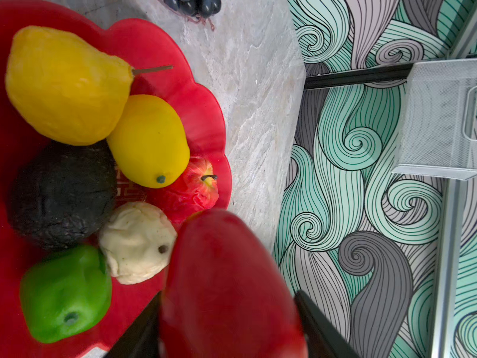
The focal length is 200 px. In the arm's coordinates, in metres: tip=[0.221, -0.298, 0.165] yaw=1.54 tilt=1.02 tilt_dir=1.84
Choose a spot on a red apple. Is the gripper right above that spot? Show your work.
Red apple: at (197, 189)
Going straight down, the gripper lands at: (108, 242)
Error right in the picture ≈ 0.076 m
Error up in the picture ≈ 0.024 m
Picture right, in the arm's axes = (cos(yaw), sin(yaw)) = (cos(1.54), sin(1.54)) = (0.031, 1.000)
Picture up, in the arm's axes = (-sin(yaw), cos(yaw)) = (-1.000, 0.031)
Move = error right × picture right + error up × picture up = 0.076 × (0.031, 1.000) + 0.024 × (-1.000, 0.031) = (-0.022, 0.077) m
Target = tip + move = (0.221, -0.298) + (-0.022, 0.077) = (0.199, -0.221) m
Length of the move = √((-0.022)² + 0.077²) = 0.080 m
Lined up (within 0.02 m)? 0.080 ≥ 0.02, so no
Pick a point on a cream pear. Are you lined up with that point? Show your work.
Cream pear: at (134, 242)
Going straight down, the gripper lands at: (108, 242)
Error right in the picture ≈ 0.010 m
Error up in the picture ≈ 0.000 m
Picture right, in the arm's axes = (cos(yaw), sin(yaw)) = (cos(1.54), sin(1.54)) = (0.031, 1.000)
Picture up, in the arm's axes = (-sin(yaw), cos(yaw)) = (-1.000, 0.031)
Move = error right × picture right + error up × picture up = 0.010 × (0.031, 1.000) + 0.000 × (-1.000, 0.031) = (0.000, 0.010) m
Target = tip + move = (0.221, -0.298) + (0.000, 0.010) = (0.221, -0.288) m
Length of the move = √(0.000² + 0.010²) = 0.010 m
Lined up (within 0.02 m)? 0.010 < 0.02, so yes
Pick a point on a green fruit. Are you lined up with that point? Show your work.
Green fruit: at (65, 291)
Going straight down, the gripper lands at: (108, 242)
Error right in the picture ≈ -0.033 m
Error up in the picture ≈ -0.012 m
Picture right, in the arm's axes = (cos(yaw), sin(yaw)) = (cos(1.54), sin(1.54)) = (0.031, 1.000)
Picture up, in the arm's axes = (-sin(yaw), cos(yaw)) = (-1.000, 0.031)
Move = error right × picture right + error up × picture up = -0.033 × (0.031, 1.000) + (-0.012) × (-1.000, 0.031) = (0.011, -0.033) m
Target = tip + move = (0.221, -0.298) + (0.011, -0.033) = (0.232, -0.331) m
Length of the move = √(0.011² + (-0.033)²) = 0.035 m
Lined up (within 0.02 m)? 0.035 ≥ 0.02, so no
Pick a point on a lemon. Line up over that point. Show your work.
Lemon: at (147, 139)
Going straight down, the gripper lands at: (108, 242)
Error right in the picture ≈ 0.027 m
Error up in the picture ≈ 0.069 m
Picture right, in the arm's axes = (cos(yaw), sin(yaw)) = (cos(1.54), sin(1.54)) = (0.031, 1.000)
Picture up, in the arm's axes = (-sin(yaw), cos(yaw)) = (-1.000, 0.031)
Move = error right × picture right + error up × picture up = 0.027 × (0.031, 1.000) + 0.069 × (-1.000, 0.031) = (-0.068, 0.029) m
Target = tip + move = (0.221, -0.298) + (-0.068, 0.029) = (0.153, -0.269) m
Length of the move = √((-0.068)² + 0.029²) = 0.074 m
Lined up before moving (within 0.02 m)? 0.074 ≥ 0.02, so no
